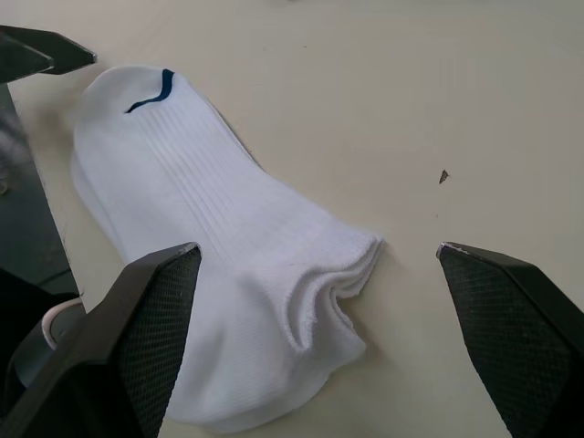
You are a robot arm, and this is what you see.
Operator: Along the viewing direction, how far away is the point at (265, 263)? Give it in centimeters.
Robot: About 14.5 cm
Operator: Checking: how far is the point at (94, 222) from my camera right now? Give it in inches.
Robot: About 8.0 in
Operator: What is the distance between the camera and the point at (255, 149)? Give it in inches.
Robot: About 7.5 in
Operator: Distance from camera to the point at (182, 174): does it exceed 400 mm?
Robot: No
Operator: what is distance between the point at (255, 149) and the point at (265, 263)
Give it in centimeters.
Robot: About 7.2 cm
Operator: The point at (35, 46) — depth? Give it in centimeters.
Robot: About 20.8 cm
